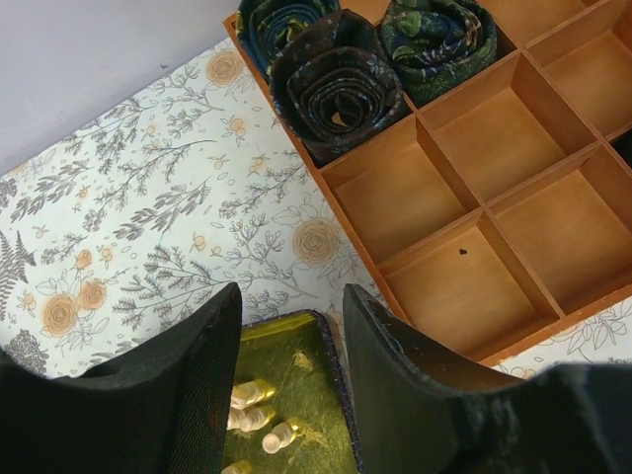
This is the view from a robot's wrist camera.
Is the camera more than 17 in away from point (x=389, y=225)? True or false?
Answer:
false
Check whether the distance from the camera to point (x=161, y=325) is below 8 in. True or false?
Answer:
false
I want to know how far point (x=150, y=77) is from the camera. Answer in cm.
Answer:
43.5 cm from the camera.
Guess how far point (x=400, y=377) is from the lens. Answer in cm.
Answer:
Estimated at 7.0 cm.
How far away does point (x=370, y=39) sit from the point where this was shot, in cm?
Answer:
The depth is 31.1 cm.
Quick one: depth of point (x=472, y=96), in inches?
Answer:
12.9 in, roughly.
